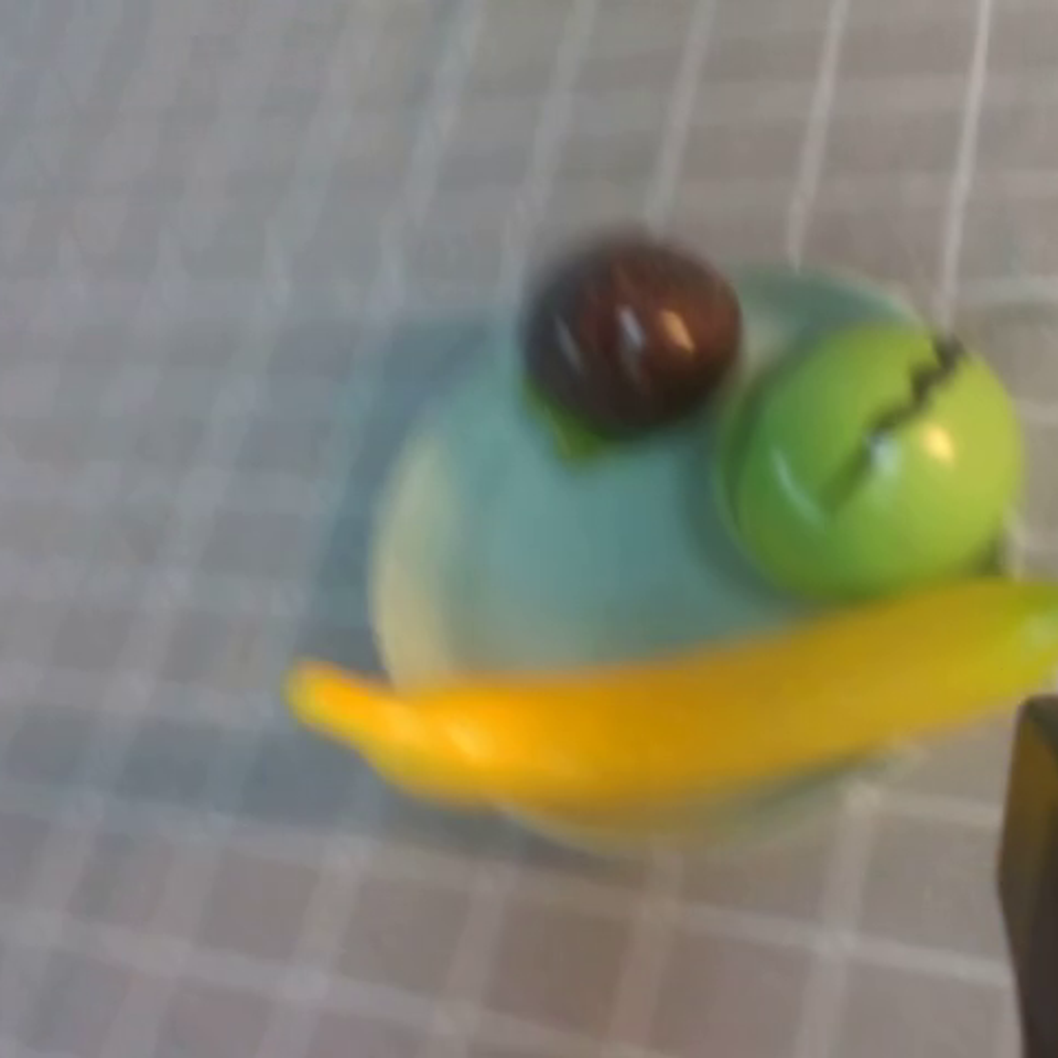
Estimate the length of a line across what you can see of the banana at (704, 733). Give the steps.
Real size ≈ 3.8 cm
Endpoints: (695, 652), (712, 796)
Size in pixels = √((712 - 695)² + (796 - 652)²) = 145 px
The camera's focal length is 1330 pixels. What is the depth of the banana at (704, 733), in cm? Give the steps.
Distance = focal length · real size / size in pixels = 1330 · 3.8 / 145 = 34.9 cm
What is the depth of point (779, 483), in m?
0.325
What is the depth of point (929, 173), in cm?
42.7
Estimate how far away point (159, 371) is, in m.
0.496
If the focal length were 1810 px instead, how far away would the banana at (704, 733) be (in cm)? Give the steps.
Distance = focal length · real size / size in pixels = 1810 · 3.8 / 145 = 47.4 cm
